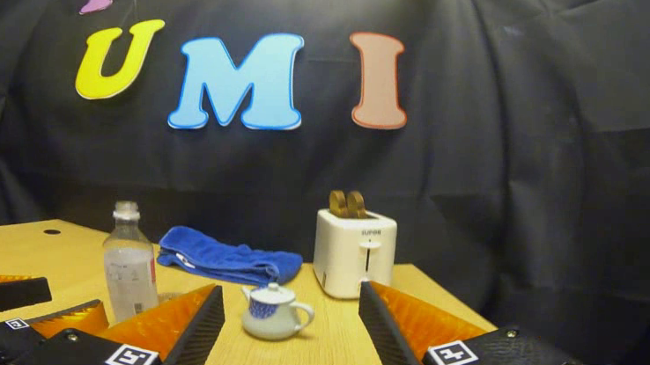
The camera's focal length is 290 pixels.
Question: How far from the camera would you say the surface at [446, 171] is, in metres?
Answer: 0.704 m

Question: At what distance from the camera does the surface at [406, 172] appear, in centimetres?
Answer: 72.1 cm

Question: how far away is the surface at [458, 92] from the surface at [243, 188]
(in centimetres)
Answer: 67.1 cm

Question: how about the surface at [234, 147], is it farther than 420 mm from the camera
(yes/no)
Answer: Yes

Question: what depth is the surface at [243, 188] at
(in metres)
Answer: 0.682 m

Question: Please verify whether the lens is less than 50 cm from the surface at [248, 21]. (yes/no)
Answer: No

